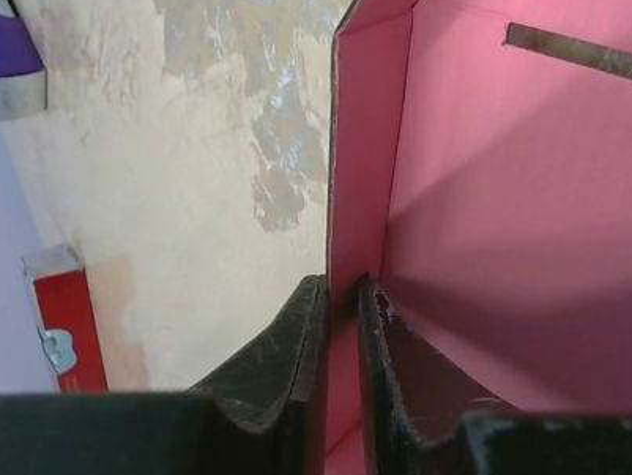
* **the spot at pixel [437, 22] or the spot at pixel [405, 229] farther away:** the spot at pixel [405, 229]
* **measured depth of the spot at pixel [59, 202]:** 21.9 inches
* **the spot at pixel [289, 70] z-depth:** 7.6 inches
